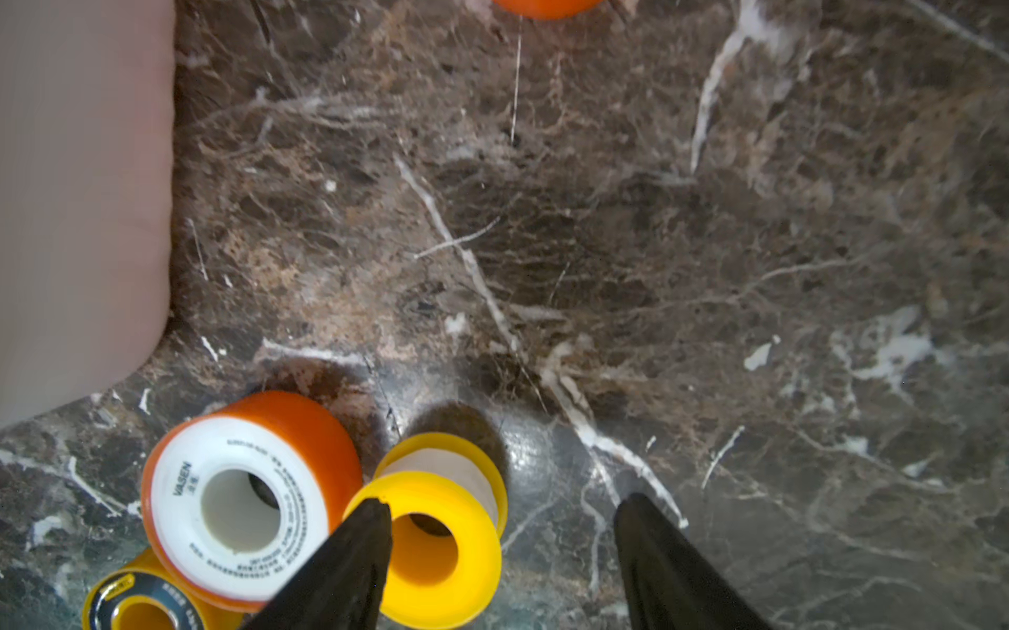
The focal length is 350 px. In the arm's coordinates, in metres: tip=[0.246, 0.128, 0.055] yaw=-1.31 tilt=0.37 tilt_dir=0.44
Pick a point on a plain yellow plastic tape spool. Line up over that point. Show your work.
Plain yellow plastic tape spool: at (481, 550)
Where the gripper would land: (512, 435)
Gap right in the image ≈ -0.008 m
Gap up in the image ≈ -0.028 m
Image right, in the arm's axes = (cos(yaw), sin(yaw)) = (cos(-1.31), sin(-1.31)) = (0.258, -0.966)
Image up, in the arm's axes = (-sin(yaw), cos(yaw)) = (0.966, 0.258)
Move = gap right × image right + gap up × image up = -0.008 × (0.258, -0.966) + (-0.028) × (0.966, 0.258) = (-0.029, 0.001) m
Target = tip + move = (0.246, 0.128) + (-0.029, 0.001) = (0.217, 0.129) m
Length of the move = √((-0.029)² + 0.001²) = 0.029 m
Lined up before moving (within 0.02 m)? 0.029 ≥ 0.02, so no
